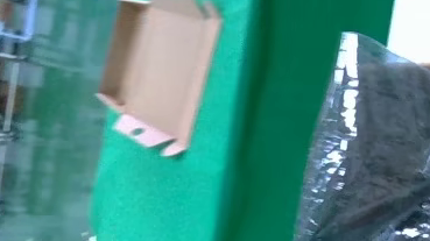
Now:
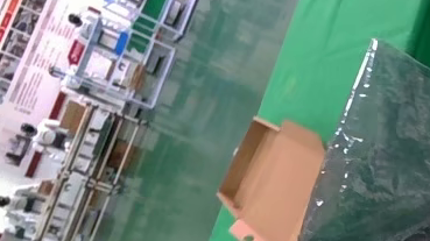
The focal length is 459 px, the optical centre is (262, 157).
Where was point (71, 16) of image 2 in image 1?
out of view
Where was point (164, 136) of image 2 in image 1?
[51, 70]
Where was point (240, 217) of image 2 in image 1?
[126, 112]
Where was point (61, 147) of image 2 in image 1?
out of view
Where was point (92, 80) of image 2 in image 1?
out of view
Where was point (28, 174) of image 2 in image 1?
out of view
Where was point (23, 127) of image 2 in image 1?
out of view
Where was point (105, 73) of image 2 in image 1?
out of view
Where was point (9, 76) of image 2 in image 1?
out of view
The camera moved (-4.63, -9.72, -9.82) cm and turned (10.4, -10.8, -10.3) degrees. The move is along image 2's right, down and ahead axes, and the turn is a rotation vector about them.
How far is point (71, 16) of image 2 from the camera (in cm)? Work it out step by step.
Same point in image 1: out of view, so can't triangulate
Depth by eye ≈ 701.3 cm
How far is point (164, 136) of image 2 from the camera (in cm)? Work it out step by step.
Same point in image 1: (51, 70)
Lens distortion: small
With the camera's turn undone = (51, 70) rotated by (-10.4, 10.8, 10.3) degrees = (162, 131)
Parallax in y = 131 - 136 = -5 px, too small to triangulate
Depth by eye ≈ 651.3 cm
